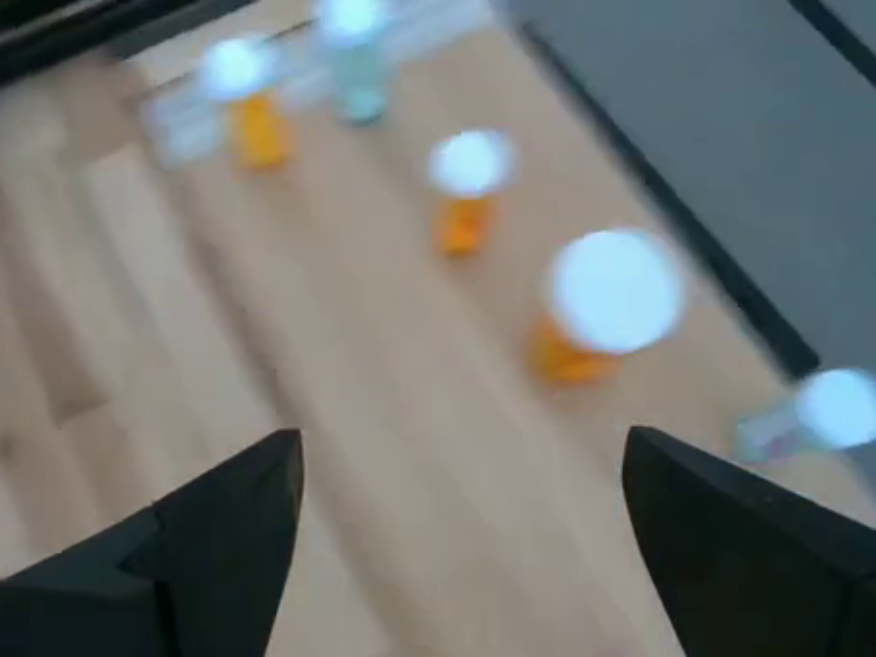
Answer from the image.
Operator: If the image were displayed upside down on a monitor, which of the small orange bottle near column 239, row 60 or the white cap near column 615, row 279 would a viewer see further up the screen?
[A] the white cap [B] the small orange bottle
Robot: A
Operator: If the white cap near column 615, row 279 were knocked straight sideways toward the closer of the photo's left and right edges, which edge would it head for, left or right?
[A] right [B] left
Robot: A
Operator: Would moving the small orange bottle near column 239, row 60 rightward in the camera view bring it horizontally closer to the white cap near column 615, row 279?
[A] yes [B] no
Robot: A
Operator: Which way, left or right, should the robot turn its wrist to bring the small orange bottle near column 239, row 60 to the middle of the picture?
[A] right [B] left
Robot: B
